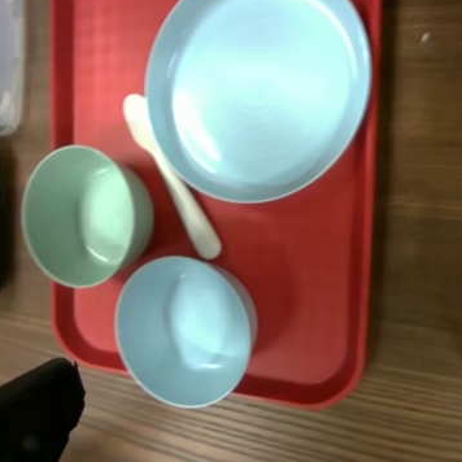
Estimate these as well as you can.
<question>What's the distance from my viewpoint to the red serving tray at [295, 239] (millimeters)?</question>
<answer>340</answer>
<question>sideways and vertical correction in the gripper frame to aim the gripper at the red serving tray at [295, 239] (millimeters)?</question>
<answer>right 15 / down 79</answer>
